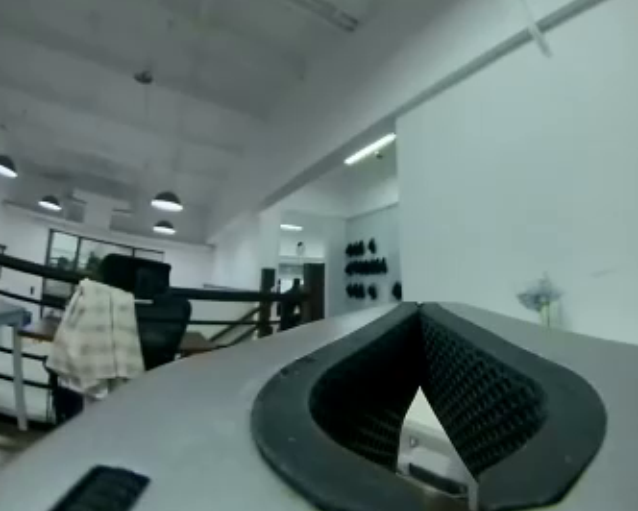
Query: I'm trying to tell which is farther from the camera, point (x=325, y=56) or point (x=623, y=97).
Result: point (x=325, y=56)
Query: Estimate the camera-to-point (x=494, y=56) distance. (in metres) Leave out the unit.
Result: 0.98
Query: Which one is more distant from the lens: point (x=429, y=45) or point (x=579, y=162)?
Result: point (x=429, y=45)
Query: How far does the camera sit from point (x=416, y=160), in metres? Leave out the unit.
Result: 1.48
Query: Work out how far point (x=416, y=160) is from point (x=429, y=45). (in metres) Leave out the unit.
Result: 0.73
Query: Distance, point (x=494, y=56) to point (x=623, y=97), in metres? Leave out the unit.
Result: 0.66
